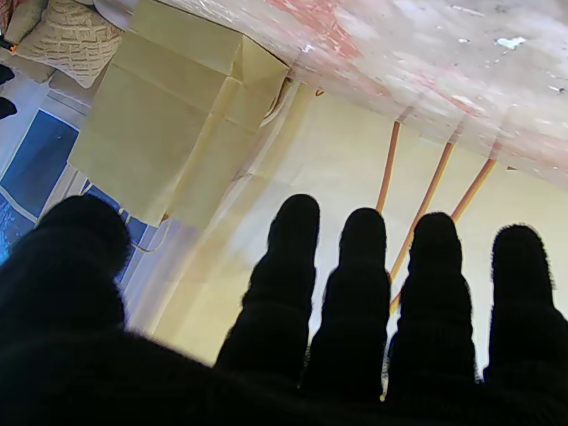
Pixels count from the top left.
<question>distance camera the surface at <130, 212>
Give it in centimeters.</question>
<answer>The camera is 52.8 cm from the surface at <130, 212>.</answer>
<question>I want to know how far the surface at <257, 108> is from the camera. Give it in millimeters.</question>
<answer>Roughly 562 mm.</answer>
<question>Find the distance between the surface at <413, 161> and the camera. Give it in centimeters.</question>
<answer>Somewhere near 59.0 cm.</answer>
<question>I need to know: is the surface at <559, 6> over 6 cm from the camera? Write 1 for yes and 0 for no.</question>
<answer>1</answer>
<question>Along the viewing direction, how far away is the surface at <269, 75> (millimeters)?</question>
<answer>About 541 mm.</answer>
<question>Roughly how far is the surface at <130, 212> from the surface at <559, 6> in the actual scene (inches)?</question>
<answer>Around 20.0 in, point to point.</answer>
